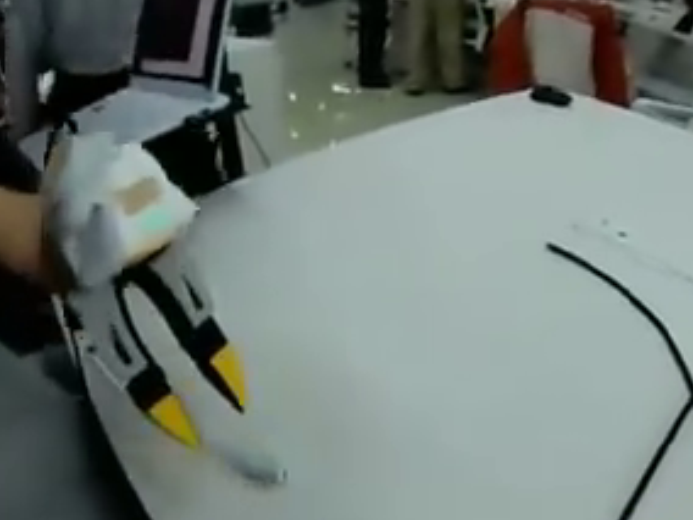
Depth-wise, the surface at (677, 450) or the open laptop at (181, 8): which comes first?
That's the surface at (677, 450).
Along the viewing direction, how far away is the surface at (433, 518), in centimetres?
30.7 centimetres or so.
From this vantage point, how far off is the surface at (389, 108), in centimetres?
About 358.9 centimetres from the camera.
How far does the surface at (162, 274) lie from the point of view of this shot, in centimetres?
31.4 centimetres, roughly.
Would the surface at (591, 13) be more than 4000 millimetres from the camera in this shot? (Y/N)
N
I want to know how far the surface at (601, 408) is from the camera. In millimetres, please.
The surface at (601, 408) sits about 360 millimetres away.
